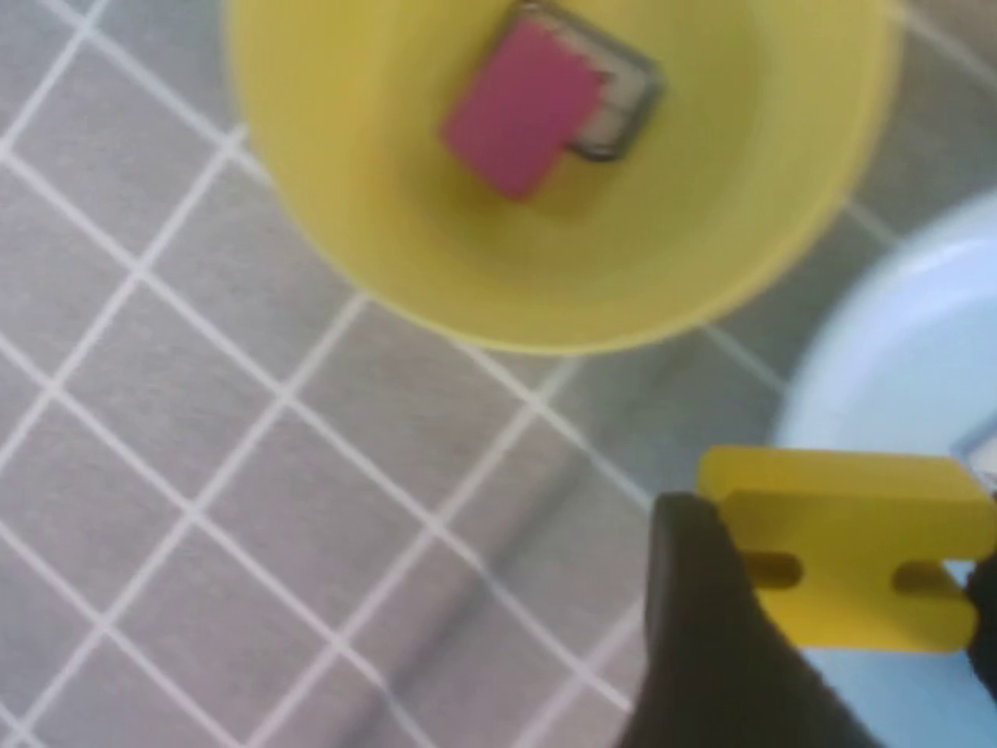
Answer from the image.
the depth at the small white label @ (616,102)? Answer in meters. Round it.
0.21 m
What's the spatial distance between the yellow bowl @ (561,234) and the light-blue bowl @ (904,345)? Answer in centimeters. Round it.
8 cm
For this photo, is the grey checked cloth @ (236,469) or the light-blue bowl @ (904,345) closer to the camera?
the light-blue bowl
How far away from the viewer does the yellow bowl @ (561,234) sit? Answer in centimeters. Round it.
21 cm
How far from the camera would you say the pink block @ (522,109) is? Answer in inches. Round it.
8 in
